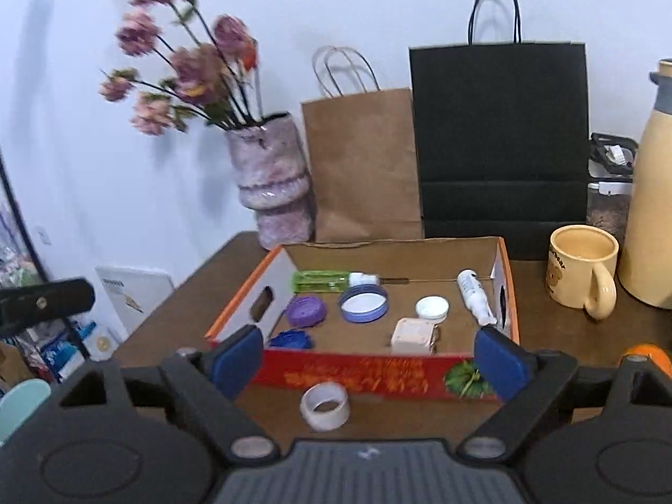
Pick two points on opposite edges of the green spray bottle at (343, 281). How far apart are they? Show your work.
True size ≈ 17.6 cm
Edge pixels: (291, 281), (409, 281)
Size in pixels = 409 − 291 = 118 px
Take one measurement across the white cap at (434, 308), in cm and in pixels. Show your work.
True size ≈ 4.2 cm
Edge pixels: (416, 304), (447, 311)
Size in pixels = √((447 − 416)² + (311 − 304)²) = 32 px
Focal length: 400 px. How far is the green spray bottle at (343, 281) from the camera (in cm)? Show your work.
Distance from the camera = focal length × true size ÷ size in pixels = 400 × 17.6 ÷ 118 = 59.7 cm
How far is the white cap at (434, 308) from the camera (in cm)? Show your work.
Distance from the camera = focal length × true size ÷ size in pixels = 400 × 4.2 ÷ 32 = 52.5 cm
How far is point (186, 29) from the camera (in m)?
0.678
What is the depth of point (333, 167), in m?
0.679
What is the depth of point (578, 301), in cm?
45.5
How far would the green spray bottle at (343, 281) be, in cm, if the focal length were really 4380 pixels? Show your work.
Distance from the camera = focal length × true size ÷ size in pixels = 4380 × 17.6 ÷ 118 = 653.3 cm
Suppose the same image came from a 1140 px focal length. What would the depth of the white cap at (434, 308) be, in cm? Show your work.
Distance from the camera = focal length × true size ÷ size in pixels = 1140 × 4.2 ÷ 32 = 149.6 cm
